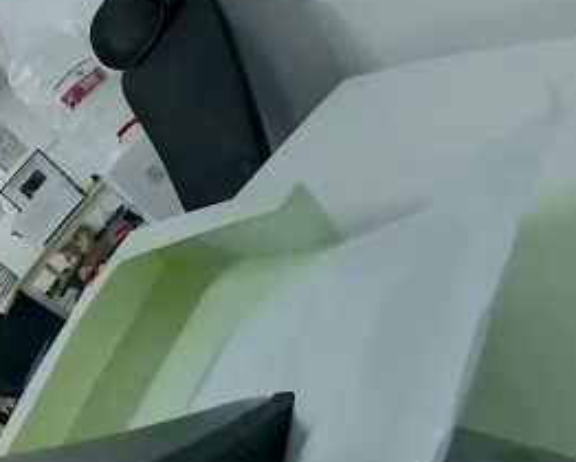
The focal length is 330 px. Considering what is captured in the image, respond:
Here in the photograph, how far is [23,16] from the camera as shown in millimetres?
1212

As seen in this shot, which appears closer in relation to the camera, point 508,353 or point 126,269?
point 508,353

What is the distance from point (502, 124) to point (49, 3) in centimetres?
144.8

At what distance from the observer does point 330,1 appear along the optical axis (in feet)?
1.296

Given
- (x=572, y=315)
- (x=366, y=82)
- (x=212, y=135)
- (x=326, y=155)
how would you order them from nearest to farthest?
(x=572, y=315) < (x=326, y=155) < (x=366, y=82) < (x=212, y=135)

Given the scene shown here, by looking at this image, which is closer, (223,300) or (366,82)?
(223,300)

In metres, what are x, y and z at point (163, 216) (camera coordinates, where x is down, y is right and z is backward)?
(-0.055, -0.464, -1.204)

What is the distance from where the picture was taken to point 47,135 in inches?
165.58

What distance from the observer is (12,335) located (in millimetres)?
1245

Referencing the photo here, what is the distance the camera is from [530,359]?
11.4cm

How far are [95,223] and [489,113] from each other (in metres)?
5.593

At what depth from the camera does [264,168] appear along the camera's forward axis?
39.7 cm

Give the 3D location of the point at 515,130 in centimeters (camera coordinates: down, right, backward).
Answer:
(-6.8, 15.3, -19.4)

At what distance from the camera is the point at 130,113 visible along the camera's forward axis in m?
1.128

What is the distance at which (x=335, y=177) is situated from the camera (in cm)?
28.7

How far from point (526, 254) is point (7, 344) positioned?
70.91 inches

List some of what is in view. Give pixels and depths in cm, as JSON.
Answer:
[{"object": "black office chair", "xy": [185, 93], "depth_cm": 58.9}]

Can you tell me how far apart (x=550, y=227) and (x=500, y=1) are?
274mm
